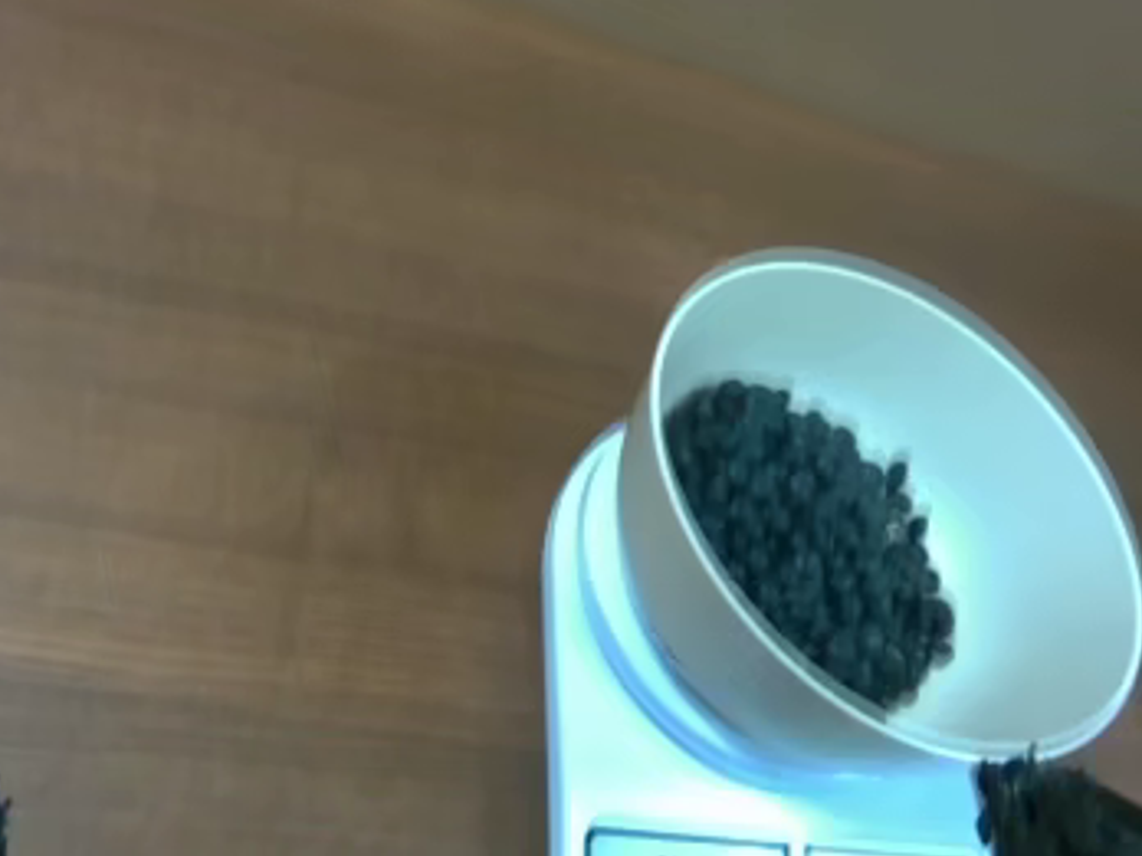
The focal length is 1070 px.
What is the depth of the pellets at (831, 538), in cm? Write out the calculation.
Real size ≈ 12.3 cm
Edge pixels: (696, 390), (943, 662)
Apparent size = √((943 − 696)² + (662 − 390)²) = 367 px
Depth = focal length × real size ÷ apparent size = 1070 × 12.3 ÷ 367 = 35.9 cm
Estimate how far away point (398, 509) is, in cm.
36.8
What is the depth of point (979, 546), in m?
0.37
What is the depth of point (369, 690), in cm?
32.8
